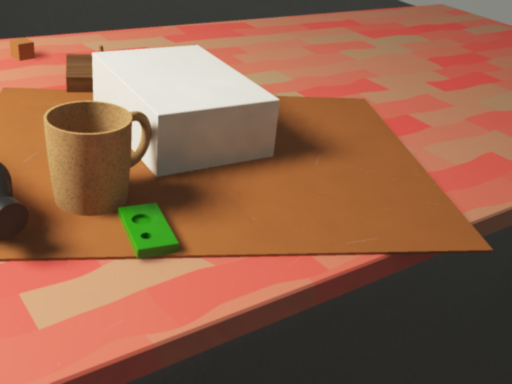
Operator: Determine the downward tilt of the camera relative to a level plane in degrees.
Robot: 29
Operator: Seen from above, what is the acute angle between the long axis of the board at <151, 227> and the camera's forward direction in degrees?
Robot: 27
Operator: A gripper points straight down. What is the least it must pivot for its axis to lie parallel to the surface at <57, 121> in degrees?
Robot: 1
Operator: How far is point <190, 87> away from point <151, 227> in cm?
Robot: 20.3
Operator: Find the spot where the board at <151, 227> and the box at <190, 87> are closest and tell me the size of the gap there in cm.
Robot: 6.6
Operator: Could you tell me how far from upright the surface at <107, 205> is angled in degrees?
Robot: 6
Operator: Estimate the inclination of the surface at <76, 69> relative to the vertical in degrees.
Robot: 90
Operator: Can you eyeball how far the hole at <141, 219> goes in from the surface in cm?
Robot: 0.4
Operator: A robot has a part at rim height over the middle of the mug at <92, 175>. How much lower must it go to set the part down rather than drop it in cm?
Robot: 7.9
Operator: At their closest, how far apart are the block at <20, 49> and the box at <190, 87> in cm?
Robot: 20.7
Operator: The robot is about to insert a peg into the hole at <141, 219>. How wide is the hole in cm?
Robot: 1.8
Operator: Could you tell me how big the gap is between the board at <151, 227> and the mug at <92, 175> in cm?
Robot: 0.8
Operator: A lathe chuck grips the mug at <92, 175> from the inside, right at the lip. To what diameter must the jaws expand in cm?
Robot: 7.1
